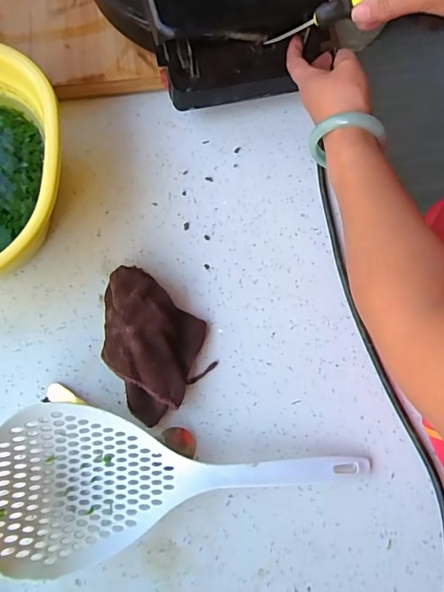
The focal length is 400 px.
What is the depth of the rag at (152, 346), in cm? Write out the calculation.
Edge pixels: (109, 275), (214, 367)
Real size ≈ 13.7 cm
Size in the image = √((214 − 109)² + (367 − 275)²) = 140 px
Depth = focal length × real size / size in the image = 400 × 13.7 / 140 = 39.1 cm
